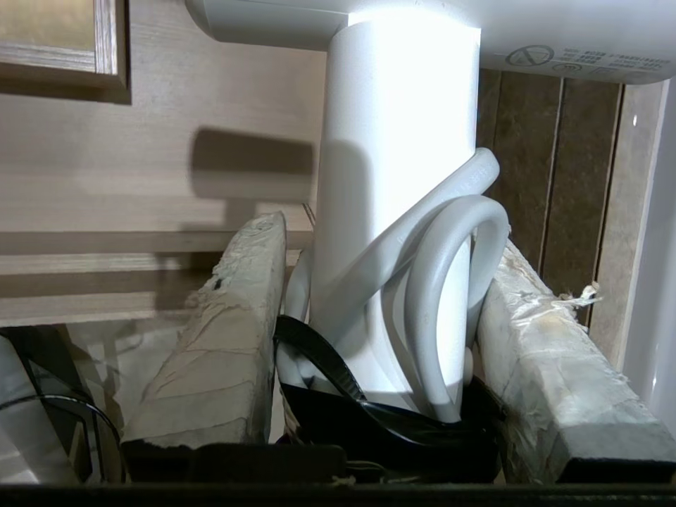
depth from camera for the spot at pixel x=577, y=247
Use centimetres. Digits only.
38.8
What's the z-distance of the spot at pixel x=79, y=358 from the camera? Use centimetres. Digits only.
74.5
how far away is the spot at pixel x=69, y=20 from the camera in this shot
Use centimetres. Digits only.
44.1
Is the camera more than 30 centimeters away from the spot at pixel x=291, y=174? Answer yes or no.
Yes.
